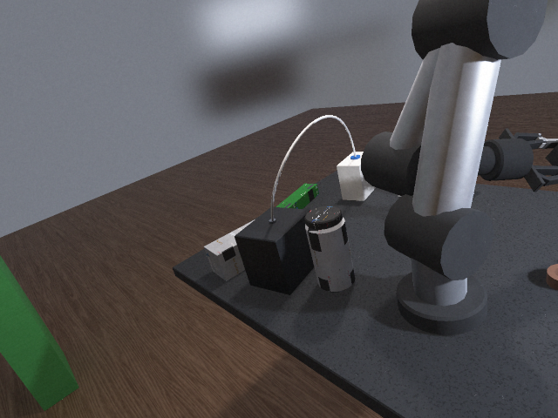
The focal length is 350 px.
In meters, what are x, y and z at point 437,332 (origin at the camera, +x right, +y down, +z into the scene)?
(0.235, 0.183, 0.527)

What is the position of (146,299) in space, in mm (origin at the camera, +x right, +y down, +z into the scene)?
(-796, 544, 2140)

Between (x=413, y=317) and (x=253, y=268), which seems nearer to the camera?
(x=413, y=317)

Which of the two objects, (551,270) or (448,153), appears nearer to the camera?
(448,153)

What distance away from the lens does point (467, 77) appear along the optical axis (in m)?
0.430

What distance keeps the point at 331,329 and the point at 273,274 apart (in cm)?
16.1

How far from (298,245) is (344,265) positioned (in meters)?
0.106

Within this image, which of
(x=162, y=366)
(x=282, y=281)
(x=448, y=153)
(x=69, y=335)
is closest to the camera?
(x=448, y=153)

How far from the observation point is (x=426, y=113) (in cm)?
48.6

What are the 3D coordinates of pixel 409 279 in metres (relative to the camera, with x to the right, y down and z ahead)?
(0.222, 0.121, 0.605)

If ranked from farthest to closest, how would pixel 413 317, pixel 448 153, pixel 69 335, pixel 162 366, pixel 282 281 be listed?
1. pixel 69 335
2. pixel 162 366
3. pixel 282 281
4. pixel 413 317
5. pixel 448 153

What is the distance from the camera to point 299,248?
0.713m

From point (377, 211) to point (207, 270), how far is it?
45.8 centimetres

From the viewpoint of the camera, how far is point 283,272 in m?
0.674

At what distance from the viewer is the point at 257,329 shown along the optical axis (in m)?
0.663

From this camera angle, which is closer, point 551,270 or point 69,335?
point 551,270

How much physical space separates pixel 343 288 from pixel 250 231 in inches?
8.34

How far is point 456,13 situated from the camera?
0.412 m

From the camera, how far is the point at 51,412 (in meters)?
1.515

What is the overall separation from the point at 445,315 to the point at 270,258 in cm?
31.0

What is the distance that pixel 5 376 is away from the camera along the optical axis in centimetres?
179.9

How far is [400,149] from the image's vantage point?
1.793ft

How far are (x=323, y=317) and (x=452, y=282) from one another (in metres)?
0.222
